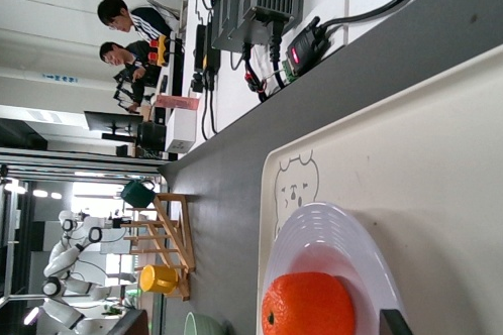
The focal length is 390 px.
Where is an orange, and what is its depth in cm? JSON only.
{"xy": [306, 307], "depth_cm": 26.8}
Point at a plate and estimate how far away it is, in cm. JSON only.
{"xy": [320, 238], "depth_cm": 29.7}
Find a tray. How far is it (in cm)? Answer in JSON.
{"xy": [468, 173], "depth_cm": 20.3}
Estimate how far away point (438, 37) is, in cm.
23.1
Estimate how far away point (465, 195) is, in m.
0.204
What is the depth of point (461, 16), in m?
0.217
